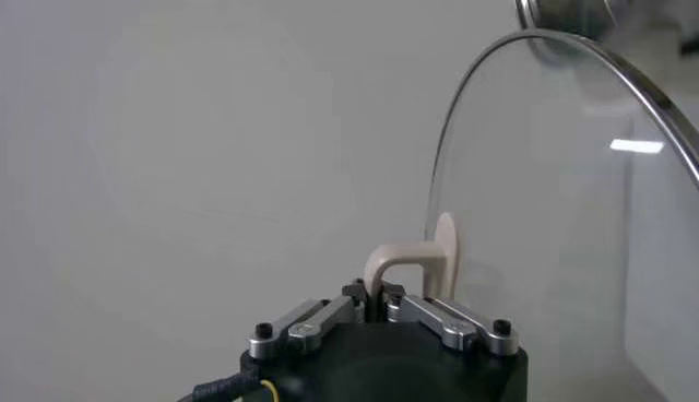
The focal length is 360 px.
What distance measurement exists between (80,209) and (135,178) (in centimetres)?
15.8

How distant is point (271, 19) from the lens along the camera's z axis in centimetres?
59.0

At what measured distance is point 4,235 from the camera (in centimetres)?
77.4

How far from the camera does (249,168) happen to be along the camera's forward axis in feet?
2.136

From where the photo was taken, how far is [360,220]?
2.078 feet

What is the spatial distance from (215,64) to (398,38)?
0.318 m

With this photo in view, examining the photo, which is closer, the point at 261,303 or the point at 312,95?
the point at 312,95

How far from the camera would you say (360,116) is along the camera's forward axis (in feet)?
1.956

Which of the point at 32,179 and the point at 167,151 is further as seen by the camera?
the point at 32,179

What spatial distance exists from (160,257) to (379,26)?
0.599 m

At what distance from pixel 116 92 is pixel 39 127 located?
0.191 meters

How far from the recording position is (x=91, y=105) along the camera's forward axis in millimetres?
674

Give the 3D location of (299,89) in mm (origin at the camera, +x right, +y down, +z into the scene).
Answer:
(-90, -195, 606)

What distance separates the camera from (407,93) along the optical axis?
576 millimetres

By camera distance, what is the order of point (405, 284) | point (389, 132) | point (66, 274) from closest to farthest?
point (389, 132)
point (405, 284)
point (66, 274)

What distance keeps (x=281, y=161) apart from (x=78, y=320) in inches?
23.99

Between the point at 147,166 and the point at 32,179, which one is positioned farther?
the point at 32,179

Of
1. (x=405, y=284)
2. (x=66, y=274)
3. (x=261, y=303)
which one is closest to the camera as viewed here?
(x=405, y=284)

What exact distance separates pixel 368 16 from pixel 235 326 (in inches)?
24.34

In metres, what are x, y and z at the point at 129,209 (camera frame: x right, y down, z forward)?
(-0.441, 0.009, 0.703)

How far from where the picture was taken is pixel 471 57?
54.8cm

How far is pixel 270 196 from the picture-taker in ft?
2.140

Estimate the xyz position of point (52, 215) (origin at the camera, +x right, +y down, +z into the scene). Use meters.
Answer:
(-0.628, 0.024, 0.743)
